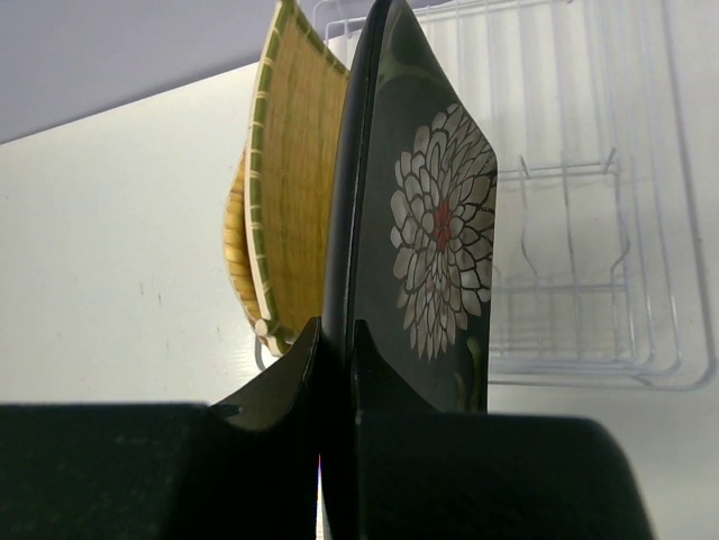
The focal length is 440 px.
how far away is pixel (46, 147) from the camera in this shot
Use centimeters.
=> 59.0 cm.
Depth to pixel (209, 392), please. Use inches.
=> 18.2 in.
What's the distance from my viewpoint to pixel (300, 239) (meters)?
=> 0.276 m.
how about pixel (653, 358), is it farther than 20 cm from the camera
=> Yes.
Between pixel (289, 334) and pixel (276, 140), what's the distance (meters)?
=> 0.117 m.
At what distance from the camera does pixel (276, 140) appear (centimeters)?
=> 26.5 cm.
